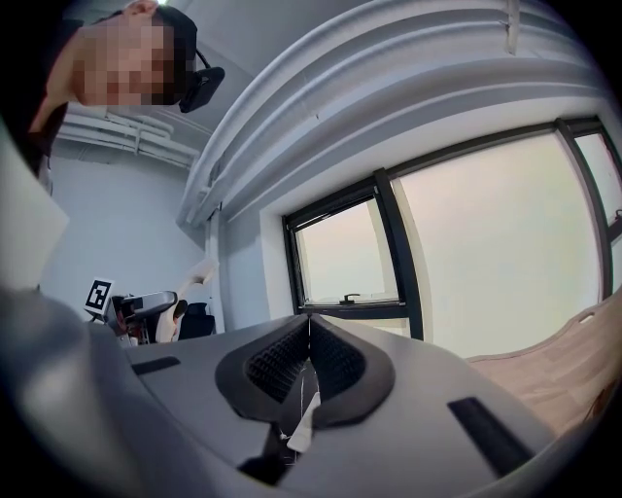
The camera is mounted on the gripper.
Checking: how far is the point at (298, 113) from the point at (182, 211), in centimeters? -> Around 152 cm
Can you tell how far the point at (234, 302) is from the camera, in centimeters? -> Around 140 cm
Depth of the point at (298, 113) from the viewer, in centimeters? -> Around 60 cm
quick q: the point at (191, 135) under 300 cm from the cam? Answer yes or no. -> Yes
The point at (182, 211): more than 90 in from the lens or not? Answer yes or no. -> No
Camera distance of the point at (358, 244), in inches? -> Around 41 in
